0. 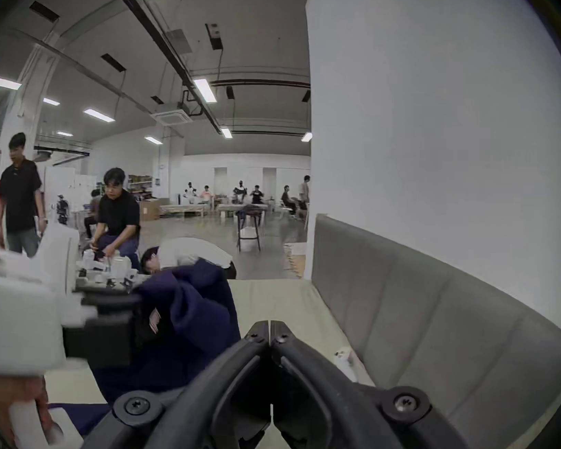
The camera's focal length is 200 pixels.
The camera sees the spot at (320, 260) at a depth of 92.5 centimeters.
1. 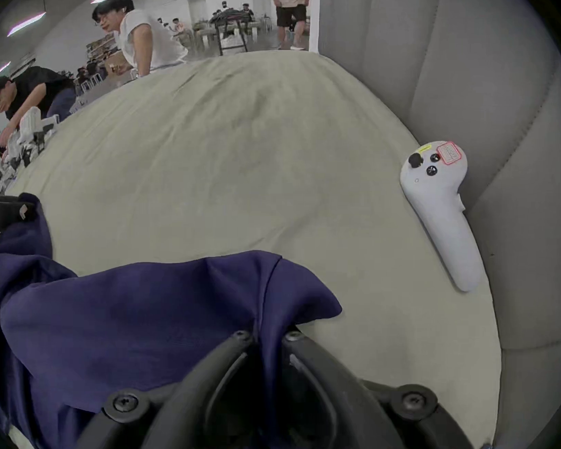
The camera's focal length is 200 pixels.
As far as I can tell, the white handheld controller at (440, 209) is 12.3 centimeters from the camera.
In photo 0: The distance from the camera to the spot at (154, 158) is 751.4 centimeters.
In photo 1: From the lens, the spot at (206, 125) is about 20.9 centimeters away.
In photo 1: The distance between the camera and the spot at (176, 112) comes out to 23.5 centimeters.
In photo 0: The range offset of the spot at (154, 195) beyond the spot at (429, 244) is 744.1 centimeters.
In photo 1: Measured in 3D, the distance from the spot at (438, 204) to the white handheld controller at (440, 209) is 0.5 centimeters.
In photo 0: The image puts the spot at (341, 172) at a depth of 88.3 centimeters.
